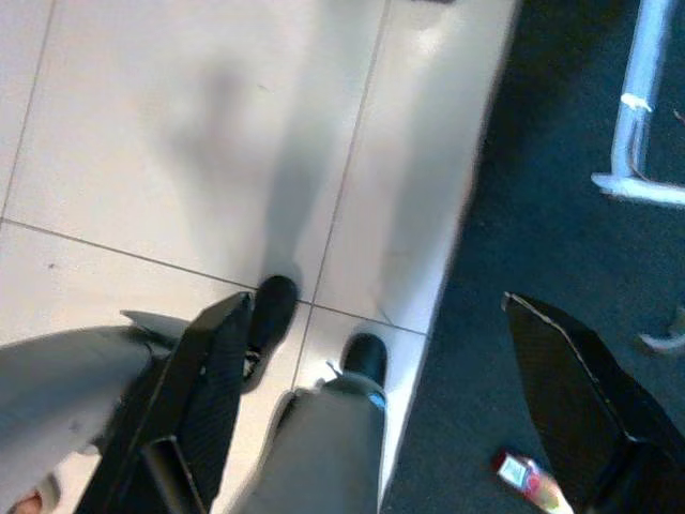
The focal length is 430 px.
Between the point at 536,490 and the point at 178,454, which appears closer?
the point at 178,454

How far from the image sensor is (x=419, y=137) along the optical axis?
1.977ft

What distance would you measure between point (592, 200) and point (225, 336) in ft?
1.932

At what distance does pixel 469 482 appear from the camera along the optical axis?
1.903 ft

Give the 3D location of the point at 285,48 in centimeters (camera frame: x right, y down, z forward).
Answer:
(-8.1, -28.9, 62.4)

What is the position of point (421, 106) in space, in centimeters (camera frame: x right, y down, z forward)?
(11.1, -19.9, 60.3)

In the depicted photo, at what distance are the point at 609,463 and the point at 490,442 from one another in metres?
0.574

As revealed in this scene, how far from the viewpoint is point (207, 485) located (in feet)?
0.253

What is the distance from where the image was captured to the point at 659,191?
1.791 ft

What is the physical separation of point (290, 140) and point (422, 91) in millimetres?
197

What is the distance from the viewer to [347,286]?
0.619 m

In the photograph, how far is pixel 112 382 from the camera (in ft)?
1.051

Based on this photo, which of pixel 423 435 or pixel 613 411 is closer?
pixel 613 411

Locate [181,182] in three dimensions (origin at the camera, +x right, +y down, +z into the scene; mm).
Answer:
(-237, -99, 643)

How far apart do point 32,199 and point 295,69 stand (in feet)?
1.475

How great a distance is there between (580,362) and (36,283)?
0.778 meters

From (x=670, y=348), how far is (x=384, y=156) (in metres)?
0.440

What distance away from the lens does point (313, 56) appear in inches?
24.43

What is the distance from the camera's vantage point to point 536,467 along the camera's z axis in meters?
0.558

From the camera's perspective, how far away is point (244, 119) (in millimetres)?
632
